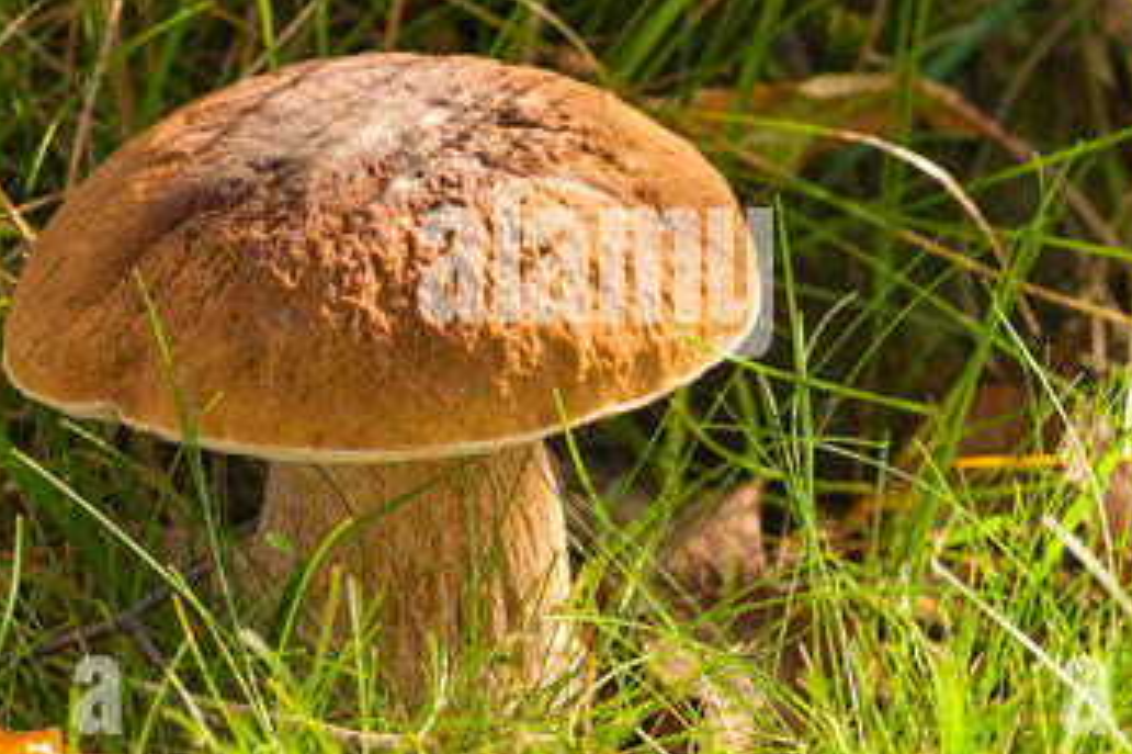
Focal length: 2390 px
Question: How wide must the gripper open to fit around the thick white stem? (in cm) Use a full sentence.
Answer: From the image, the width of the thick white stem is estimated at 6 centimeters.

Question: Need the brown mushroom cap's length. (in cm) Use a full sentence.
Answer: In the real world, the longest dimension of the brown mushroom cap is about 12 centimeters.

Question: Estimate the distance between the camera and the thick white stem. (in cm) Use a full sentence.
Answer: Seen from the camera, the thick white stem lies at a depth of 43 centimeters.

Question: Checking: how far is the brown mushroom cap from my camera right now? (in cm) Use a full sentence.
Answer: The depth of the brown mushroom cap is 38 centimeters.

